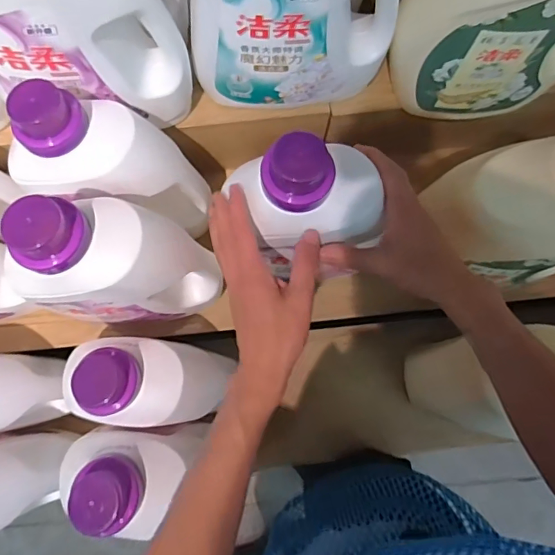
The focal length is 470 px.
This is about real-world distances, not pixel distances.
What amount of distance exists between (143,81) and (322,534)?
500 millimetres

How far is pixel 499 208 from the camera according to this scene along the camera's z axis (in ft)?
1.522

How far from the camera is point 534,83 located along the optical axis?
0.532m

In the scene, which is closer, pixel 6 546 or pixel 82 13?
pixel 82 13

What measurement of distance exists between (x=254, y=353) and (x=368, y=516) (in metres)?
0.210

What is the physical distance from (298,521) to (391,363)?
0.343 metres

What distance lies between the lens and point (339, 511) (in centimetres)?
52.5

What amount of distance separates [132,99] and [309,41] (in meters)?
0.203

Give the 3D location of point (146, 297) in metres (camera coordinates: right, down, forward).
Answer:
(-0.143, 0.016, 0.509)

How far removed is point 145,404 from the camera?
0.536 m

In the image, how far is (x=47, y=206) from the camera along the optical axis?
15.00 inches

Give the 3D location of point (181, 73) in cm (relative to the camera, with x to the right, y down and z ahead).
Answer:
(-11.0, -23.3, 49.6)

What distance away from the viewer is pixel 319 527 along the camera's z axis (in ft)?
1.698

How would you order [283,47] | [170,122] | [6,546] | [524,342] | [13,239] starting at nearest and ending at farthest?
[13,239] → [524,342] → [283,47] → [170,122] → [6,546]

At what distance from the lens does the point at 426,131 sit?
0.715 m

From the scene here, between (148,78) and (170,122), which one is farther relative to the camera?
(170,122)

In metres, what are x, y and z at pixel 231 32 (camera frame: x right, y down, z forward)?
(-0.048, -0.253, 0.445)

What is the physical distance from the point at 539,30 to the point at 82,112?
44.8 centimetres

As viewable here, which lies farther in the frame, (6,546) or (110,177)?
(6,546)

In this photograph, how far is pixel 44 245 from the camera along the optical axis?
39.0 cm

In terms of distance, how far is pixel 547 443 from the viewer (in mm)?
419

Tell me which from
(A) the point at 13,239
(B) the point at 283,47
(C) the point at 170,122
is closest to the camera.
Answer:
(A) the point at 13,239

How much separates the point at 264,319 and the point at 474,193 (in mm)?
245
